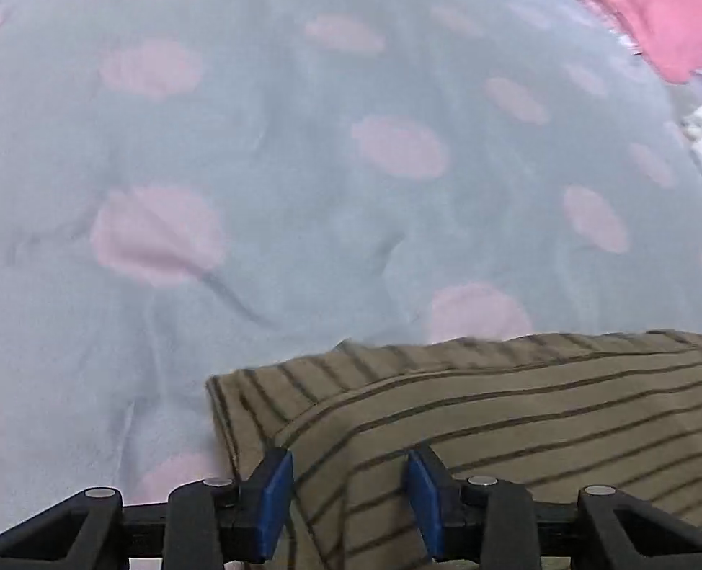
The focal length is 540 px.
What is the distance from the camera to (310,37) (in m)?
0.418

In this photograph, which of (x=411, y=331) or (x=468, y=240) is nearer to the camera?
(x=411, y=331)

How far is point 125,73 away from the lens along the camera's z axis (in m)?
0.321

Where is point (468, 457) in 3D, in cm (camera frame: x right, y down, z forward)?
(3.7, 5.4, 16.2)

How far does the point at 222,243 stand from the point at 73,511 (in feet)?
0.646

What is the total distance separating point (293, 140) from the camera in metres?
0.331

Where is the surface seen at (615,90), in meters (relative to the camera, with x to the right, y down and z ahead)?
(0.341, -0.261, 0.616)

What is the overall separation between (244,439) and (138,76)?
26.6 cm

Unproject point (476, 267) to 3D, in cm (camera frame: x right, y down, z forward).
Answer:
(7.5, -1.1, 32.0)

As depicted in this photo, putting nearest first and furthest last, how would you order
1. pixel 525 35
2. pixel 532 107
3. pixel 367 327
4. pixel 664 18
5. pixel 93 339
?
pixel 93 339 < pixel 367 327 < pixel 532 107 < pixel 525 35 < pixel 664 18

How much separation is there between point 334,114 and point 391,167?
0.058 m

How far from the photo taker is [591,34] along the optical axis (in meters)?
0.734

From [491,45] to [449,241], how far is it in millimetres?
333

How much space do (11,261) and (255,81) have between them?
20.9 centimetres

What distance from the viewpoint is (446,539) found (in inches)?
3.89

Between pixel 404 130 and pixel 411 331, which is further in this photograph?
pixel 404 130

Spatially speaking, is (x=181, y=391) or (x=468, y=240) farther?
(x=468, y=240)

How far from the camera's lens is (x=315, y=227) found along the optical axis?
294 millimetres

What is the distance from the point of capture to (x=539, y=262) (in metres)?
0.345

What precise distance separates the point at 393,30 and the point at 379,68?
0.086 metres

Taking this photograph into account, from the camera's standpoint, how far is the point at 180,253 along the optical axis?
25.5cm

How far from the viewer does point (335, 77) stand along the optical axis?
0.392m

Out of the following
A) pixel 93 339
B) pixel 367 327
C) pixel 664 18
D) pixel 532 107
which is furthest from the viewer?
pixel 664 18
